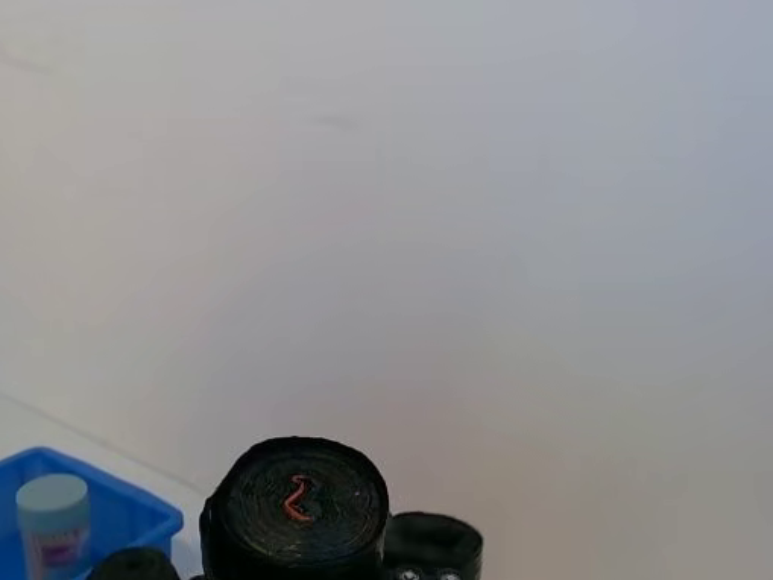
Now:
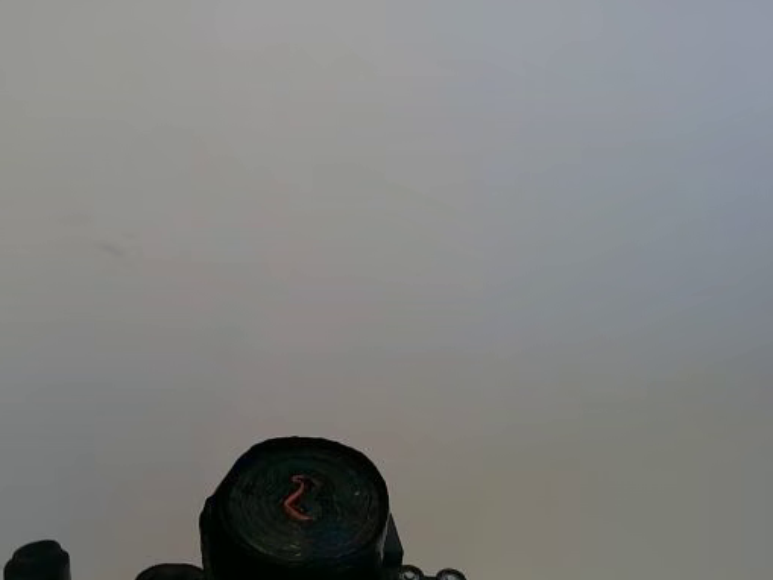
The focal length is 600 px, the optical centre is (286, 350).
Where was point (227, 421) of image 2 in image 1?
[486, 340]
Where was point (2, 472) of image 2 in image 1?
[210, 392]
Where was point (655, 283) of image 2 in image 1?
out of view
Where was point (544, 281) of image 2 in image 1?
out of view
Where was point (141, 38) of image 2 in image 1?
out of view
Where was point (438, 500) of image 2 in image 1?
out of view
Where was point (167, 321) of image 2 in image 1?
[413, 209]
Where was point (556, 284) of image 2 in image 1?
out of view
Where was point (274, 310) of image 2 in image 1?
[570, 186]
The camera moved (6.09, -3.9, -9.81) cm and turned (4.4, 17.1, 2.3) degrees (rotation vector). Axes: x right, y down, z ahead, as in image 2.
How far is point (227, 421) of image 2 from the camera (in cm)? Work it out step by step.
Same point in image 1: (486, 340)
Lens distortion: small
Corrected for the turn = (486, 340) rotated by (-4.4, -17.1, -2.3) degrees = (300, 382)
Parallax in x = 300 − 227 = 73 px
Pixels from centre = 300 − 286 = 14 px
Depth = (focal length × move right − pixels from centre × move ahead) ÷ parallax = (600 × 6.09 − 14 × (-9.81)) ÷ 73 = (3654 − (-137.34)) ÷ 73 = 3791.34 ÷ 73 = 51.9 cm
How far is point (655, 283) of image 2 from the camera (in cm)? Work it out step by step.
Same point in image 1: out of view, so can't triangulate
Depth by eye ≈ 38.2 cm
